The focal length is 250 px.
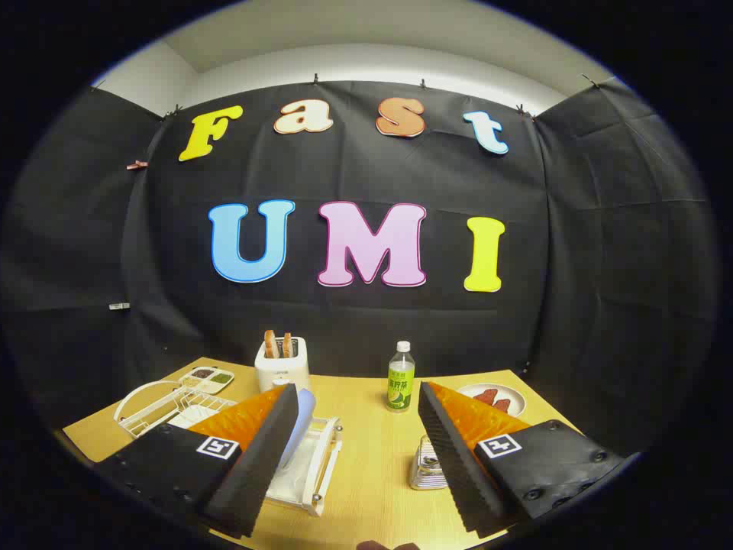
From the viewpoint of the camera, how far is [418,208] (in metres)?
0.788

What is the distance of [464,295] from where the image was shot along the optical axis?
2.703ft

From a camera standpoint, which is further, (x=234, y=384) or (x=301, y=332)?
(x=301, y=332)

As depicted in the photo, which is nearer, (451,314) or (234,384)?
(234,384)

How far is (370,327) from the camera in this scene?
2.602 ft

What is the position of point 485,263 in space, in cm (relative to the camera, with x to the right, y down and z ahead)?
(42.7, -4.9, 83.0)

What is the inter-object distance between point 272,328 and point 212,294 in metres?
0.255

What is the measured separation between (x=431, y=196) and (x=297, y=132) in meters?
0.554

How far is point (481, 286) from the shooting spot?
2.728ft

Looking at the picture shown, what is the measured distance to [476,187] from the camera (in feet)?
2.686

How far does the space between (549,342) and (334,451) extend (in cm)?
96.2

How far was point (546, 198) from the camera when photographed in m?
0.850

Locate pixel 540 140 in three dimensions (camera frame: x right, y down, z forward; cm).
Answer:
(84.3, -76.3, 80.4)

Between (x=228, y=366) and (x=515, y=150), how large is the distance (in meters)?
1.523

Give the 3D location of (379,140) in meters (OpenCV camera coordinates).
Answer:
(0.046, -0.554, 0.779)

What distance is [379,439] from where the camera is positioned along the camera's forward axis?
1.375 ft

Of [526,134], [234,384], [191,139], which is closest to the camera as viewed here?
[234,384]

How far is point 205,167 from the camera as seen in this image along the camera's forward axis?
2.350 ft

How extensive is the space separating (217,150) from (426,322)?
1.067 metres

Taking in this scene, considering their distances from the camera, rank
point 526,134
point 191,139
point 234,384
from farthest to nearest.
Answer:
point 526,134
point 191,139
point 234,384

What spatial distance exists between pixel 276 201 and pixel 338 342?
56.9 cm

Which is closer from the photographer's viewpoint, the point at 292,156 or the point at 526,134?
the point at 292,156

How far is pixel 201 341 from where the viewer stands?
764 mm
